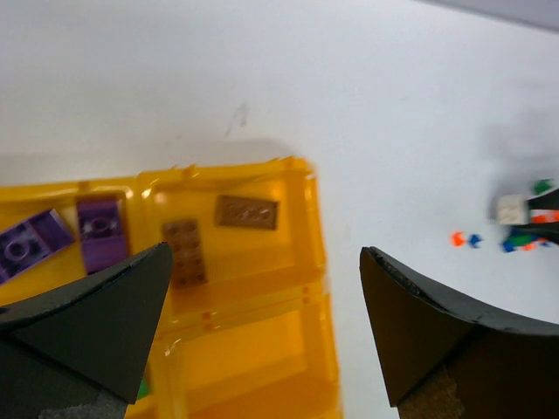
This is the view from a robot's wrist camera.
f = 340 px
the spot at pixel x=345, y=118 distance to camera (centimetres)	42
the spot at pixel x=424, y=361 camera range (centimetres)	9
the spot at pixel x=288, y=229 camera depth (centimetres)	38
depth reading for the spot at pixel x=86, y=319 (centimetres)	9
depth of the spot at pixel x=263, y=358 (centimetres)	36
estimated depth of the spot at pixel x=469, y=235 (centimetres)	52
